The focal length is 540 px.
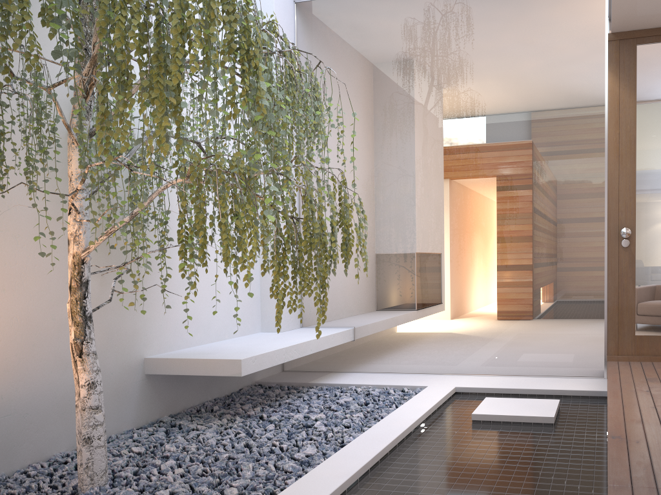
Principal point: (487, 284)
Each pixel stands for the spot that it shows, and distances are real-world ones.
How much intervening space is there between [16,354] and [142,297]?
2.20 feet

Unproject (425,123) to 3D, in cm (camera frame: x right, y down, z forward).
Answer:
(-50, -130, 439)

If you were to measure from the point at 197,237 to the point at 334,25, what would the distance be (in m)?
2.52

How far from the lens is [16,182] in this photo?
8.58 feet

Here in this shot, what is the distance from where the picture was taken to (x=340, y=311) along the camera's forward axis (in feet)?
15.2

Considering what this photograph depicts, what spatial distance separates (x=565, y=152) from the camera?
13.6 ft

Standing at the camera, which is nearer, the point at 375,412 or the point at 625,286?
the point at 375,412

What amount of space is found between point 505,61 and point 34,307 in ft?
11.1

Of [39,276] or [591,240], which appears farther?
[591,240]

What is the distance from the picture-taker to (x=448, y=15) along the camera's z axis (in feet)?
14.1

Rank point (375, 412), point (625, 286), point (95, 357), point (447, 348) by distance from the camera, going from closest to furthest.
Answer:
point (95, 357)
point (375, 412)
point (625, 286)
point (447, 348)

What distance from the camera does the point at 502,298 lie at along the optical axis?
4.31 m

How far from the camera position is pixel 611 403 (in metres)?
2.93

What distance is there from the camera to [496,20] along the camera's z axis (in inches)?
167

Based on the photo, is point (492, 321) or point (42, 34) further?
point (492, 321)

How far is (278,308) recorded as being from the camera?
2.35m

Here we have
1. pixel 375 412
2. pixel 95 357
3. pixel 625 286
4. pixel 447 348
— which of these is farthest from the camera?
pixel 447 348

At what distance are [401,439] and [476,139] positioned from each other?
2430 mm

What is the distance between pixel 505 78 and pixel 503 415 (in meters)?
2.59

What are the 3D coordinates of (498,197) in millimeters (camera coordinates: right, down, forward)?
(108, -685, 4284)

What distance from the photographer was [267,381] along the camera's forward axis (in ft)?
14.4

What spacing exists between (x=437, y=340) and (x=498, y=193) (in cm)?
129

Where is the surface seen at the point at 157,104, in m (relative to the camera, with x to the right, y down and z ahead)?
(-0.99, -0.54, 1.64)
